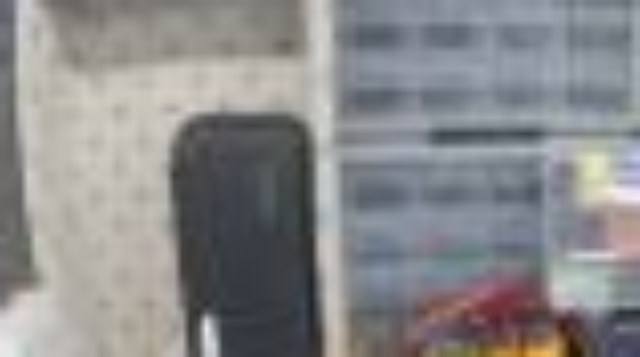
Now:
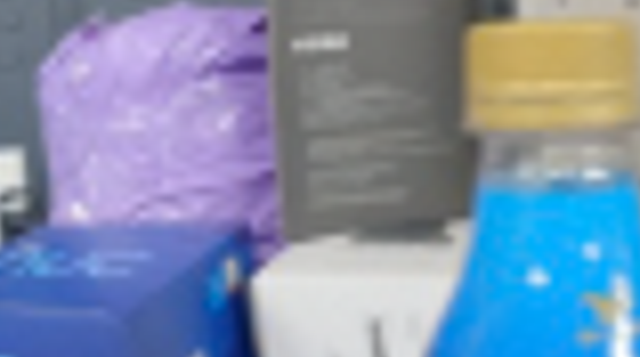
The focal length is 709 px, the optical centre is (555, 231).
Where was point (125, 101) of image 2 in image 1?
out of view
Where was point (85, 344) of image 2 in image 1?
out of view
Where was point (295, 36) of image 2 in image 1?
out of view
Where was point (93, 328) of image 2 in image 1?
out of view
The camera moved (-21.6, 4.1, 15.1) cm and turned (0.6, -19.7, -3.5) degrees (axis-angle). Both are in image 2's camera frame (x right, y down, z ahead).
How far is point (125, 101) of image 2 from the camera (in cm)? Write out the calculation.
Same point in image 1: out of view, so can't triangulate
Depth ≈ 43.2 cm
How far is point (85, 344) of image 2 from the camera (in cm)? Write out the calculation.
Same point in image 1: out of view, so can't triangulate
Depth ≈ 28.0 cm
